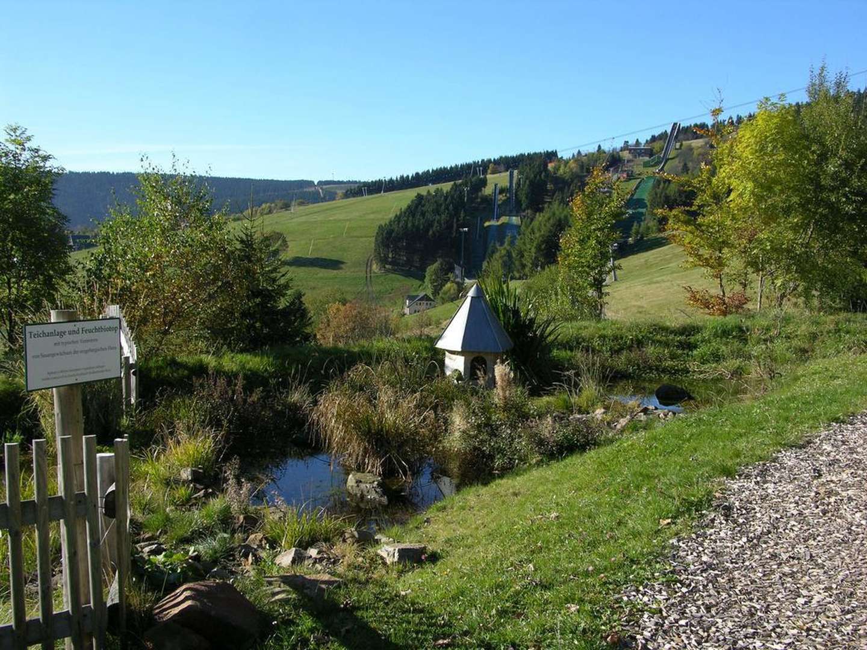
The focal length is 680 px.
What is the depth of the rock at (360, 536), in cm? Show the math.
Edges: (343, 534), (374, 538)
Actual size ~ 33.1 cm
Size in the image = sqrt((374 - 343)**2 + (538 - 534)**2) = 31 px
Depth = focal length * actual size / size in the image = 680 * 33.1 / 31 = 726.1 cm
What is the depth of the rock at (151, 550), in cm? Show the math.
Edges: (138, 551), (165, 546)
Actual size ~ 23.4 cm
Size in the image = sqrt((165 - 138)**2 + (551 - 546)**2) = 27 px
Depth = focal length * actual size / size in the image = 680 * 23.4 / 27 = 589.3 cm
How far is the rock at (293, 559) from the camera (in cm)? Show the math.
Edges: (275, 564), (306, 551)
Actual size ~ 29.9 cm
Size in the image = sqrt((306 - 275)**2 + (564 - 551)**2) = 34 px
Depth = focal length * actual size / size in the image = 680 * 29.9 / 34 = 598.0 cm
